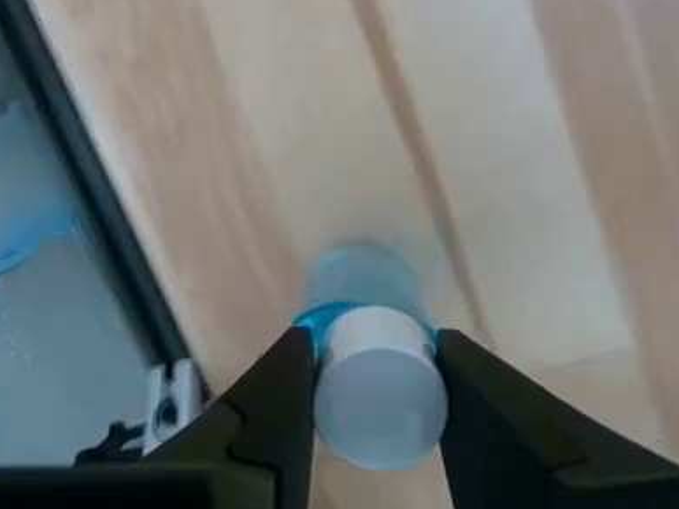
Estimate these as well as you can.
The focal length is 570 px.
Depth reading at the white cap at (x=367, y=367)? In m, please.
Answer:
0.090
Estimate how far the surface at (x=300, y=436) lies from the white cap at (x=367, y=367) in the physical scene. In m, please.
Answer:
0.017
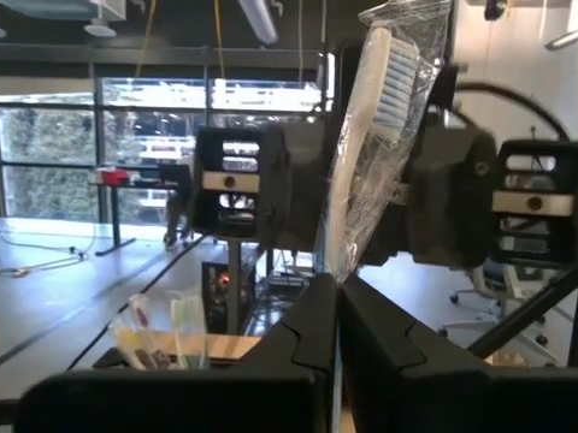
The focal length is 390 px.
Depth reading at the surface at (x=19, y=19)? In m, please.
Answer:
4.503
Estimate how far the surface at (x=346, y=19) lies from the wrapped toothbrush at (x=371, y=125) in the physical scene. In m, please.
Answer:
4.611
